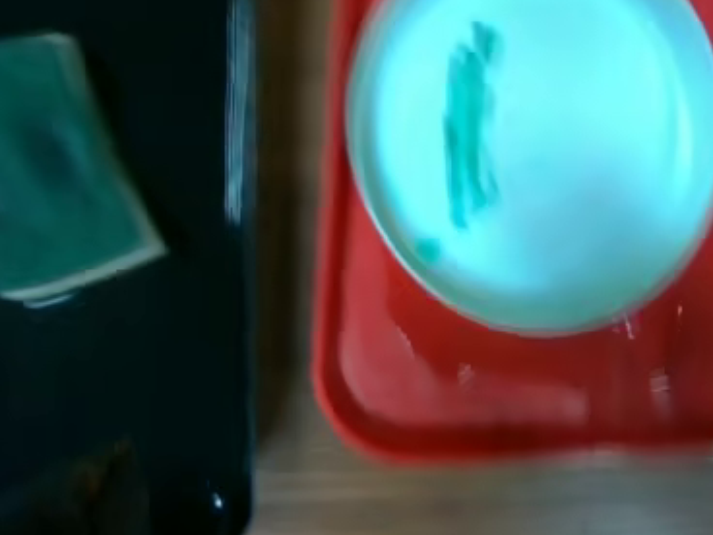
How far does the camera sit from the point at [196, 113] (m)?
I'd estimate 0.28 m.
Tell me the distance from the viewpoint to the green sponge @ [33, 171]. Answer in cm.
I'd say 25 cm.
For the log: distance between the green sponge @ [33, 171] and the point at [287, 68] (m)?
About 0.11 m.
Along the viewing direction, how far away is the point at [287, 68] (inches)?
Its depth is about 11 in.
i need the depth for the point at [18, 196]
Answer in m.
The depth is 0.25 m.
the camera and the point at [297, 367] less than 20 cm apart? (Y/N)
N
